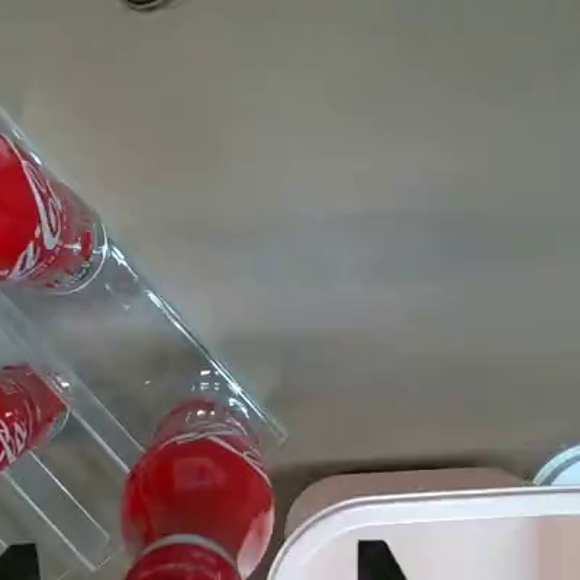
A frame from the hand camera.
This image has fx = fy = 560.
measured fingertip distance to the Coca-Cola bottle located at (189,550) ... 3.3 centimeters
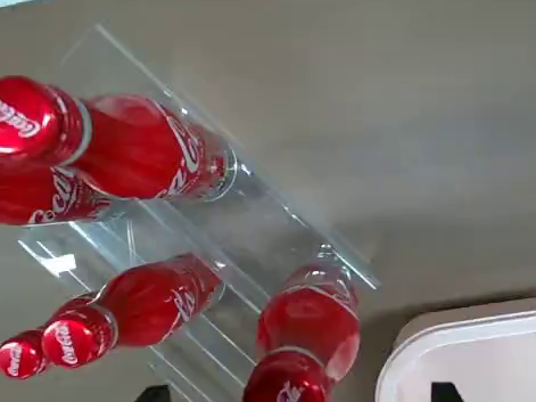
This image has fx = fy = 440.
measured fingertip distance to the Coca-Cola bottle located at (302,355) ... 1.1 centimeters
